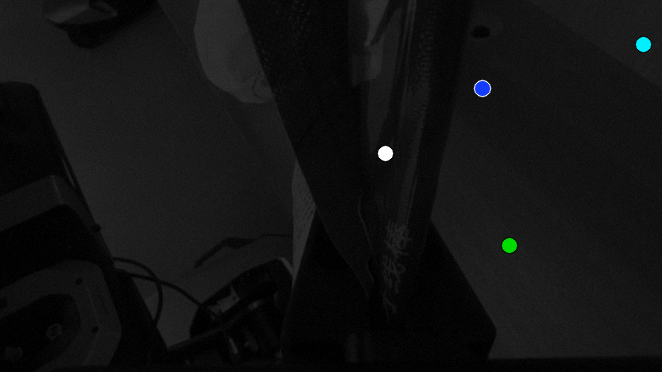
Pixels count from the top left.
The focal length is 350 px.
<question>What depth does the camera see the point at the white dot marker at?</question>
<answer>about 6.3 cm</answer>
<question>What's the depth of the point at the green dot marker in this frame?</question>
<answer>about 41.6 cm</answer>
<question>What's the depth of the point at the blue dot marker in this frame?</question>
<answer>about 50.7 cm</answer>
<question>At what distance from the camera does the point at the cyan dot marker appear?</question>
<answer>about 42.1 cm</answer>
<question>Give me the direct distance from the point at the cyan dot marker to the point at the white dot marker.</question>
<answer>about 54.4 cm</answer>
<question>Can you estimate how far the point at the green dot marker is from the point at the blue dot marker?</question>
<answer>about 23.5 cm</answer>
